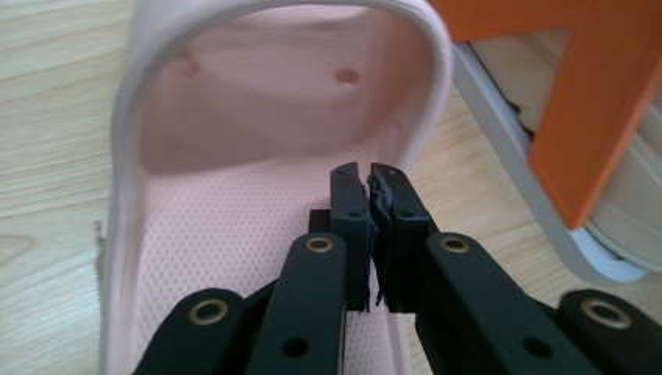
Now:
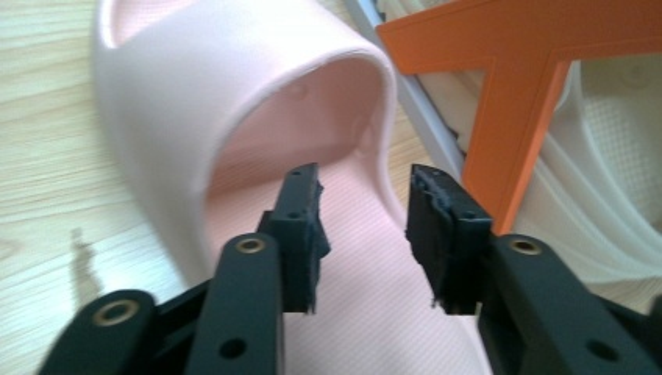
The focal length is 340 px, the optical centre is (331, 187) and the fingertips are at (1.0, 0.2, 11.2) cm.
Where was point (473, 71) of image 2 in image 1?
[550, 31]
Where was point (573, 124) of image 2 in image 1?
out of view
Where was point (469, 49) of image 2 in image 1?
[547, 3]
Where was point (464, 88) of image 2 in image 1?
[533, 53]
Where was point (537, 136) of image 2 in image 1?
[641, 106]
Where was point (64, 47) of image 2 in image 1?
[76, 16]
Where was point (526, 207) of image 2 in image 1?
[613, 190]
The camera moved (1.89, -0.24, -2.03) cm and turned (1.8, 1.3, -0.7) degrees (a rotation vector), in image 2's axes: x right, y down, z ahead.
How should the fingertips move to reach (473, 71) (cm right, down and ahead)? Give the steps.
Match in image 1: (550, 31)
Lens distortion: small
Without the rotation = (550, 31) rotated by (-1.8, -1.3, 0.7) degrees = (538, 48)
Shift in x = 538 - 473 = 65 px
Pixels from centre = 538 - 331 = 207 px
Depth = (focal length · move right - pixels from centre · move ahead) / shift = (340 · 1.89 - 207 · (-2.03)) / 65 = (642.6 - (-420.21)) / 65 = 1062.81 / 65 = 16.4 cm
Right of the camera = (x - centre x) · depth / focal length = (473 - 331) · 16.4 / 340 = 6.8 cm
Down from the camera = (y - centre y) · depth / focal length = (71 - 187) · 16.4 / 340 = -5.6 cm
Offset = (right, down, depth) - fingertips = (6.8, -5.6, 16.4) - (1.0, 0.2, 11.2) = (5.8, -5.8, 5.2) cm
Is that point where the fingertips would close? no
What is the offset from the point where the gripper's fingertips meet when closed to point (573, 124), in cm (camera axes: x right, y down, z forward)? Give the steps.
Match in image 1: out of view, so can't triangulate
Estimated depth ≈ 14.1 cm
Right of the camera ≈ 10.2 cm
Down from the camera ≈ -2.7 cm
Offset = (right, down, depth) - fingertips = (10.2, -2.7, 14.1) - (1.0, 0.2, 11.2) = (9.2, -2.9, 2.9) cm
Is that point where the fingertips would close? no
